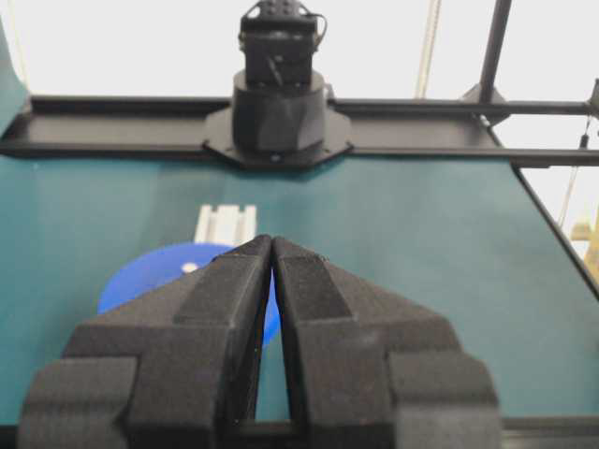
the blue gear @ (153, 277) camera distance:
21.5 inches.
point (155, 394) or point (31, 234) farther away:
Point (31, 234).
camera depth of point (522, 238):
27.2 inches.
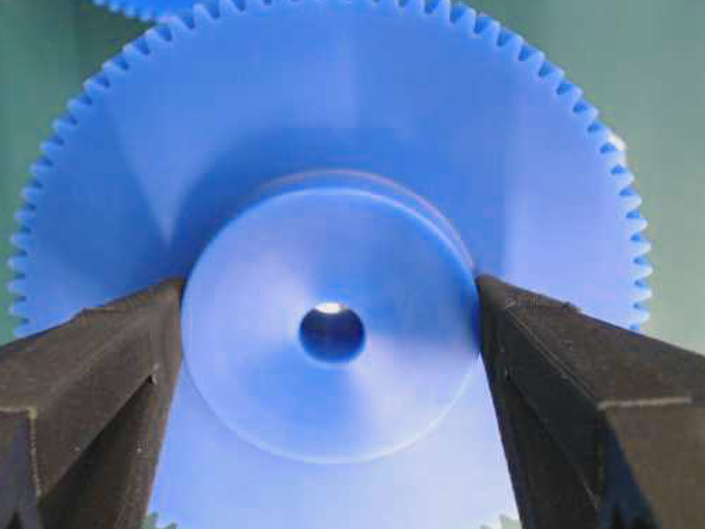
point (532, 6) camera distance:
12.3 inches.
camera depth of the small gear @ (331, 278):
6.2 inches.
